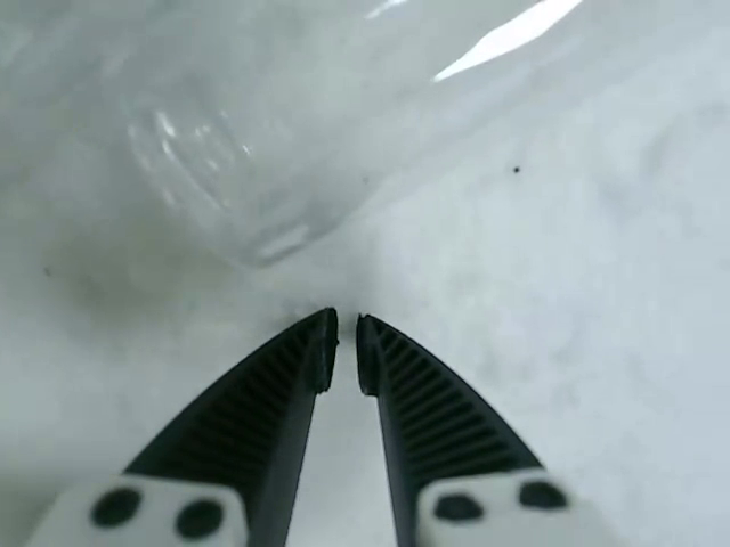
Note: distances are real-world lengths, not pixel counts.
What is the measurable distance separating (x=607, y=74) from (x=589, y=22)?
0.01 m

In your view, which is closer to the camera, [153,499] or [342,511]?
[153,499]

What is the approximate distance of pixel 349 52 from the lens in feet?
0.37

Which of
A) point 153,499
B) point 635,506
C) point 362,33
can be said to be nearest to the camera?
point 153,499

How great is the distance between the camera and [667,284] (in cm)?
13.4

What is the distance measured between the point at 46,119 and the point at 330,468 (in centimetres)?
11.9

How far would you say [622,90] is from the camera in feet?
0.38

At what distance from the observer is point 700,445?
0.15m

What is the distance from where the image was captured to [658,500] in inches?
6.28

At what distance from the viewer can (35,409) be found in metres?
0.15

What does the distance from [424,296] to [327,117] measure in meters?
0.05

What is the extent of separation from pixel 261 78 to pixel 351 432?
99 mm

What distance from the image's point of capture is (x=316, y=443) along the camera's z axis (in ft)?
0.50

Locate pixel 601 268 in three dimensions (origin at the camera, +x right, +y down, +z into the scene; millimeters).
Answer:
(58, -1, 131)

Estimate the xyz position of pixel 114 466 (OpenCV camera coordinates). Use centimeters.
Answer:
(-7.7, 5.8, 15.4)

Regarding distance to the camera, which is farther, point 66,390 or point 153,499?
point 66,390

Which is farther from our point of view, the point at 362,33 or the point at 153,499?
the point at 362,33

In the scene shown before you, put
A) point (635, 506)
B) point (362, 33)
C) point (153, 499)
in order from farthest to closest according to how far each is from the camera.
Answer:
point (635, 506), point (362, 33), point (153, 499)

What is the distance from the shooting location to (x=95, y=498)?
0.247ft

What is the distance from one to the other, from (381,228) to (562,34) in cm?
5.8

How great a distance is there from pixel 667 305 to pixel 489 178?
0.197 ft

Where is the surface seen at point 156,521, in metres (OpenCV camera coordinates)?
(-0.030, 0.035, 0.072)

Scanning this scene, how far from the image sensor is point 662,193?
0.12m
